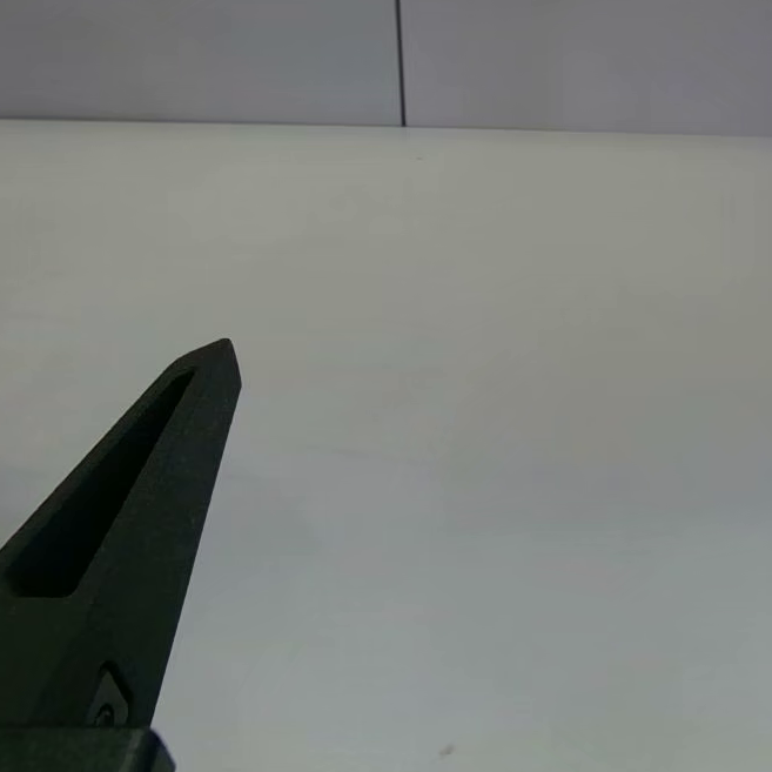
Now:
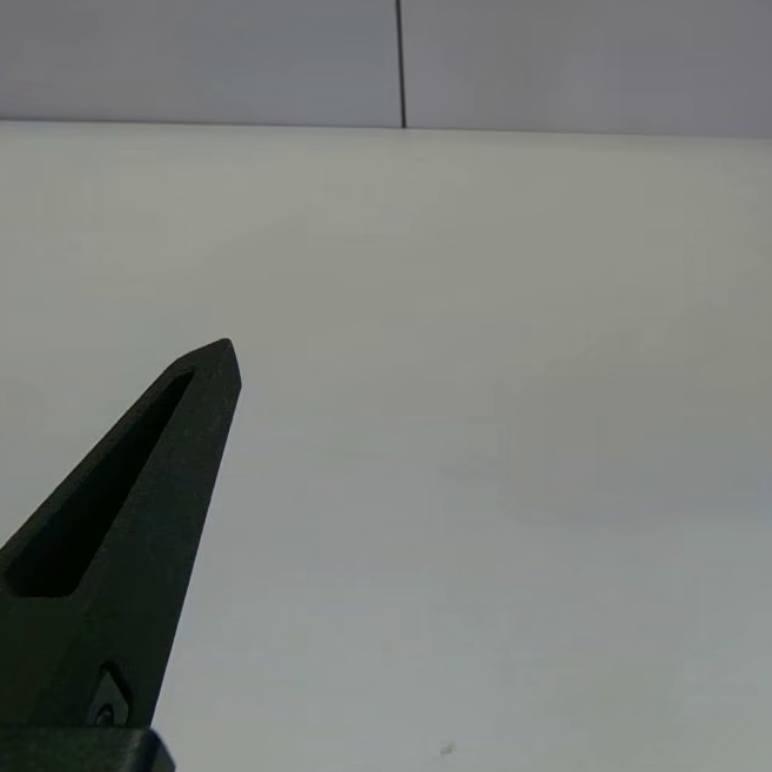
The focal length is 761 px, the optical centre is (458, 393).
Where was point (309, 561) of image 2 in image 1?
[308, 561]
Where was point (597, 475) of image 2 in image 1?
[597, 474]
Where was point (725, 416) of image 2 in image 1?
[726, 415]
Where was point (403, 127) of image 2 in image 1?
[403, 125]
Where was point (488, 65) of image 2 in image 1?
[487, 63]
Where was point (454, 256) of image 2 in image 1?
[453, 255]
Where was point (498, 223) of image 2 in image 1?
[498, 222]
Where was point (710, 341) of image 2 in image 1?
[710, 340]
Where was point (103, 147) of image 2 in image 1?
[102, 146]
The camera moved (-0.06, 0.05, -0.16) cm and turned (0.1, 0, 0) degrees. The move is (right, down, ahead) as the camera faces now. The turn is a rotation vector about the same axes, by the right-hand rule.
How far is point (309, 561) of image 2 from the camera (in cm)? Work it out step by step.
Same point in image 1: (308, 561)
Lens distortion: small
With the camera's turn undone = (308, 561) rotated by (-0.1, 0, 0) degrees = (308, 562)
Disparity in x = 308 - 309 = -1 px, too small to triangulate
Depth by eye ≈ 35.9 cm
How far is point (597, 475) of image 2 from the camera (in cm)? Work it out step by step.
Same point in image 1: (597, 474)
Lens distortion: small
With the camera's turn undone = (597, 474) rotated by (-0.1, 0, 0) degrees = (597, 475)
Disparity in x = 597 - 597 = 0 px, too small to triangulate
Depth by eye ≈ 39.8 cm
